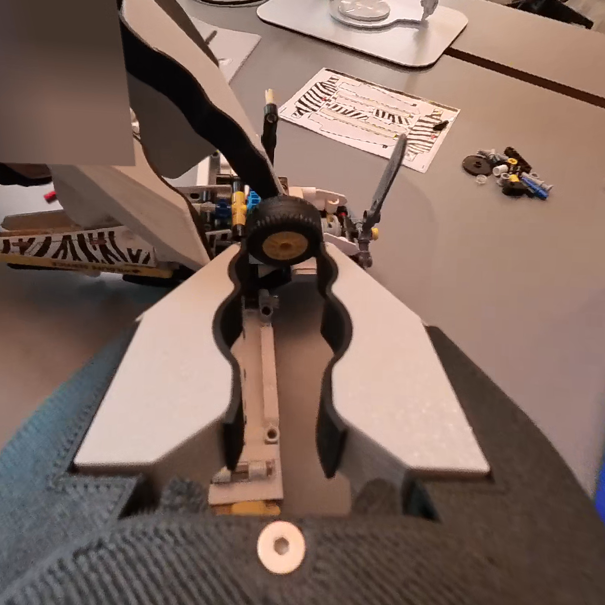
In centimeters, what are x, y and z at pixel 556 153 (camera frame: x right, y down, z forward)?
(21.8, -13.1, 34.1)

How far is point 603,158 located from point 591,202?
67 millimetres

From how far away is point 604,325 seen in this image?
0.251m

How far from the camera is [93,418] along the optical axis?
2.75 inches

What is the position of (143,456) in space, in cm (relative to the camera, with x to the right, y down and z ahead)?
(-2.7, 2.5, 6.5)

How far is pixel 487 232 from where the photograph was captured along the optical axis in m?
0.286

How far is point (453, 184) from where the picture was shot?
12.29 inches

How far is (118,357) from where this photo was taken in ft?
0.270

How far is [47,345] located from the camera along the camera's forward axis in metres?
0.216

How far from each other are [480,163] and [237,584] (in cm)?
34.9

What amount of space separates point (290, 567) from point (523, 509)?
1.40 inches

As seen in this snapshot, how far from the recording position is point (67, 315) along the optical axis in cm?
22.6

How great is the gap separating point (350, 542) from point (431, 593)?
1.0 centimetres

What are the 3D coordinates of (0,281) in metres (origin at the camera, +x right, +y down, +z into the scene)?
(-0.191, -0.014, 0.234)

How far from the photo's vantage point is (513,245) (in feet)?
0.925

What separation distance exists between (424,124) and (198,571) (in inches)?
15.04

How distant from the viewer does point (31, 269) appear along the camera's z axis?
0.781 feet

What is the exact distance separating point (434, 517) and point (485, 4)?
649 millimetres
